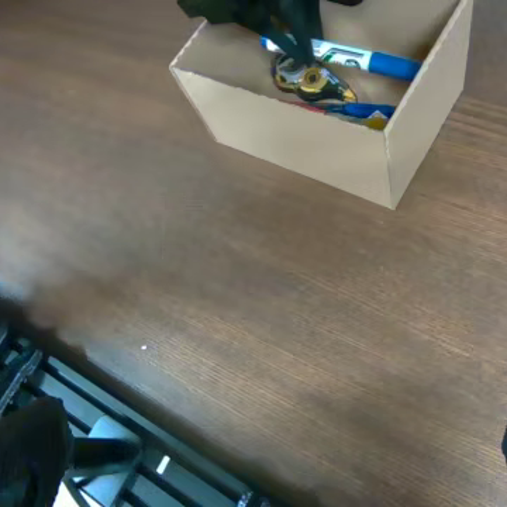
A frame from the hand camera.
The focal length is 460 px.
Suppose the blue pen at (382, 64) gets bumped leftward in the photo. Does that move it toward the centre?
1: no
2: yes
2
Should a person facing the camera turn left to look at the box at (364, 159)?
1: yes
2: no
1
